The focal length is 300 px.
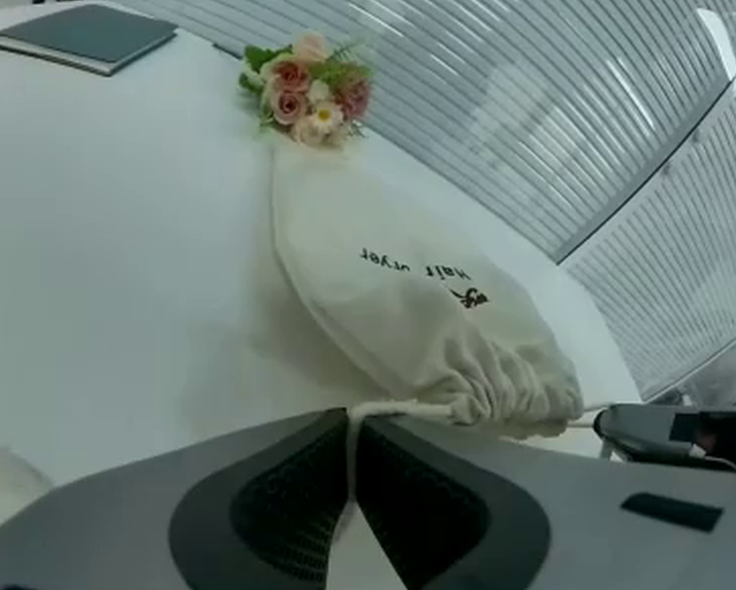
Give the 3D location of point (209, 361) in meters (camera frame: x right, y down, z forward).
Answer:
(-0.069, 0.031, 0.124)

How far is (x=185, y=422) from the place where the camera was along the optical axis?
10.4cm

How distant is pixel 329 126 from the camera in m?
0.274

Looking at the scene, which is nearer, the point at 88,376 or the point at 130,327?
the point at 88,376

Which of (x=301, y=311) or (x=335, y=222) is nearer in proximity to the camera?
(x=301, y=311)

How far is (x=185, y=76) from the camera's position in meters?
0.252

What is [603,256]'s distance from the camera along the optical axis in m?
0.628

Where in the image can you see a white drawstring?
(400, 408)

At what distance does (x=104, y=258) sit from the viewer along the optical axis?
0.380ft

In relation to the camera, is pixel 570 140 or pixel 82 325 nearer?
pixel 82 325

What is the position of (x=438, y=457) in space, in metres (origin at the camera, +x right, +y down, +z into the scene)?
(0.019, 0.044, 0.078)

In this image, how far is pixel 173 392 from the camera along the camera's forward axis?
0.354 feet

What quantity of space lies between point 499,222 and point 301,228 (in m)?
0.480

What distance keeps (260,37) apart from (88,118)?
14.57 inches

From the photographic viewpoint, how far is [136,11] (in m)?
0.312

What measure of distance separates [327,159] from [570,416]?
303 mm

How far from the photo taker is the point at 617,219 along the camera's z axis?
552 mm

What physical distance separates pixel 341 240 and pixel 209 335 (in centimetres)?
11.9
